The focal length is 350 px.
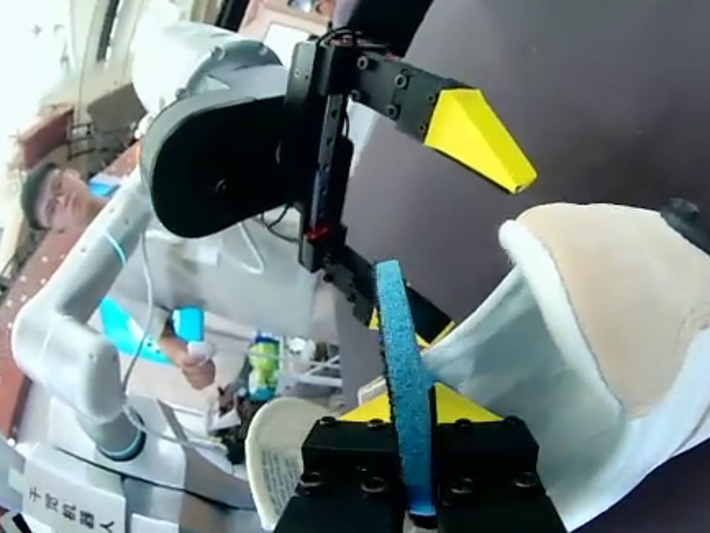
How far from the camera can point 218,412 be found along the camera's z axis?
2.25m

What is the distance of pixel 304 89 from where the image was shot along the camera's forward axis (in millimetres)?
135

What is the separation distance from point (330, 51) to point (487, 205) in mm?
201

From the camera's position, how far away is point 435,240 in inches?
13.92

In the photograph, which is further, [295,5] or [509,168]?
[295,5]

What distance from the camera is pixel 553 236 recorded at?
0.185 feet

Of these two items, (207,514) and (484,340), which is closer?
(484,340)

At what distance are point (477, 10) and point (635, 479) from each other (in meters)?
0.52

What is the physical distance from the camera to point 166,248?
0.82 m

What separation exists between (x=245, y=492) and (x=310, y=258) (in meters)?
0.73

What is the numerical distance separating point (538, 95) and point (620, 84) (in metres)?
0.09

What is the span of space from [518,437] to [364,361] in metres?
0.43

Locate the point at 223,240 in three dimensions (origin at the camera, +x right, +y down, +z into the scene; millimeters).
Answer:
(-341, -65, 845)

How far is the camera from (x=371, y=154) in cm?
70.1

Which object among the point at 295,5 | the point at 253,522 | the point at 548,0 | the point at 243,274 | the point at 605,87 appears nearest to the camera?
the point at 605,87

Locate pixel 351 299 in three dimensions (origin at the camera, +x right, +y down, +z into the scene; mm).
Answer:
(-2, 18, 191)

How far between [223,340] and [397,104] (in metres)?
2.99

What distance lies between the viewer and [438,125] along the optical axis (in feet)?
0.34

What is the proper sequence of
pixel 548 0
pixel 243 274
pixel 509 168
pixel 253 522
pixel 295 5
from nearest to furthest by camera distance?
1. pixel 509 168
2. pixel 548 0
3. pixel 253 522
4. pixel 243 274
5. pixel 295 5

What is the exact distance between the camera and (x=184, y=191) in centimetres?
14.1

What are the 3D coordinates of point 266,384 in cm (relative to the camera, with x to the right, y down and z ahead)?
(-56.0, 70.9, 197.9)

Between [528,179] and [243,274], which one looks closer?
[528,179]

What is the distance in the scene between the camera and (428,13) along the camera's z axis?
0.57 meters
